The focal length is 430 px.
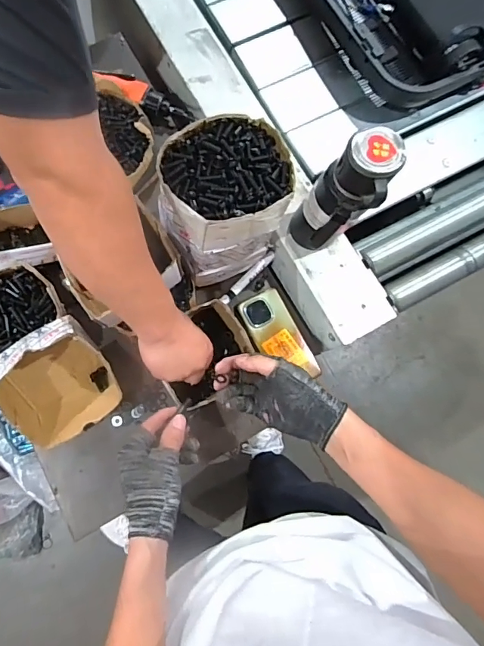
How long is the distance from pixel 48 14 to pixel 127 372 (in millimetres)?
521

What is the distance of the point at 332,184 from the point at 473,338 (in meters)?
1.22

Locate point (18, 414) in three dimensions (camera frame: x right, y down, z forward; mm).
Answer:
(-331, 130, 595)

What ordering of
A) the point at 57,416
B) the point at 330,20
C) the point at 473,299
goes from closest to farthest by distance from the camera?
the point at 57,416
the point at 330,20
the point at 473,299

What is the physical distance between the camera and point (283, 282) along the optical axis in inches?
30.83

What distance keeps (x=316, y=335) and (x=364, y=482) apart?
0.30 m

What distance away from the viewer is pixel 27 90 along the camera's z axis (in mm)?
298

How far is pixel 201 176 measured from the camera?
0.51m

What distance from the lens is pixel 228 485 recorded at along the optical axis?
50.25 inches

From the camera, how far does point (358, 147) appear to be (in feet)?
1.60

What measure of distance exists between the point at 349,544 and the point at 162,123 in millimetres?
720

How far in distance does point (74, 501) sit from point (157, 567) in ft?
0.91

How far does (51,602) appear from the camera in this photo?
1185mm

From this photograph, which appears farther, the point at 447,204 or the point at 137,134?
the point at 447,204

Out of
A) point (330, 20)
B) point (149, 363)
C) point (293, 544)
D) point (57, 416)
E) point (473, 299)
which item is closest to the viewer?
point (293, 544)

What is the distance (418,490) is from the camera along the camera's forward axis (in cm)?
46.4

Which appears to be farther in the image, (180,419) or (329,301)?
(329,301)

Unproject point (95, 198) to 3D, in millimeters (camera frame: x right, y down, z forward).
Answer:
(-139, -118, 374)

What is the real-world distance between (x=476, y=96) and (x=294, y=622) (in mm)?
876

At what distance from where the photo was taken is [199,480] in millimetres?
1269

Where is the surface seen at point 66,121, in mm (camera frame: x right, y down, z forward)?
(-149, -171, 328)

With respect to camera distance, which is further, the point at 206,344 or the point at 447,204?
the point at 447,204

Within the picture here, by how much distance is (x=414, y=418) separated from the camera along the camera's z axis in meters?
1.48
